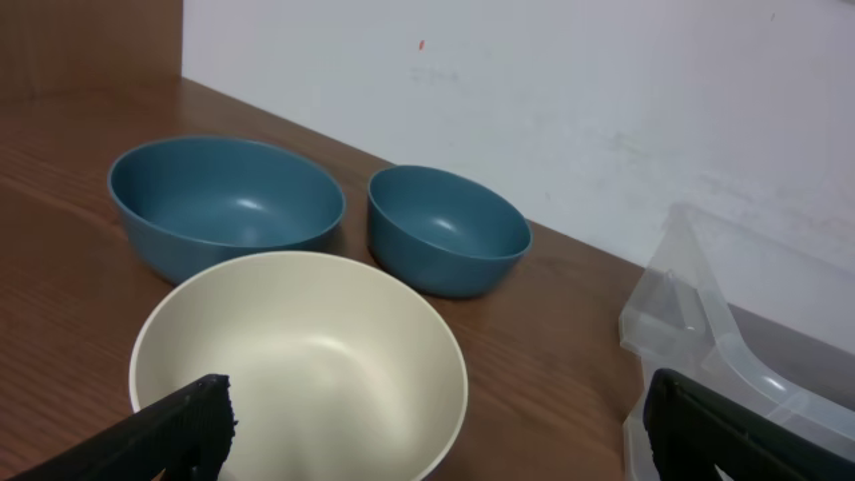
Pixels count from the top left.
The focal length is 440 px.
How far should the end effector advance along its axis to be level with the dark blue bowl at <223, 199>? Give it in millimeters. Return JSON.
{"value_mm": 315}
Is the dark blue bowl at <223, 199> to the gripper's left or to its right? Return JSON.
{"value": "left"}
